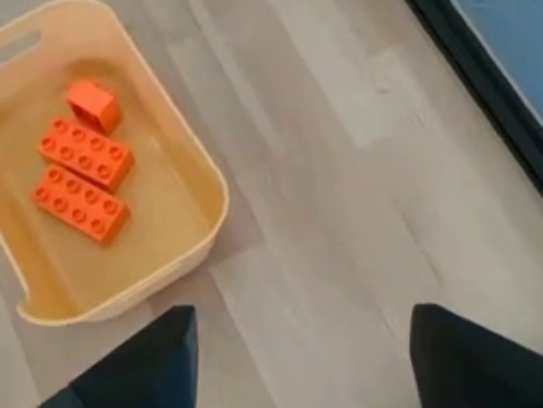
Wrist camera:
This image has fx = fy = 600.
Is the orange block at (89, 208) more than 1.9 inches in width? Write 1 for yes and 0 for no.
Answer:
0
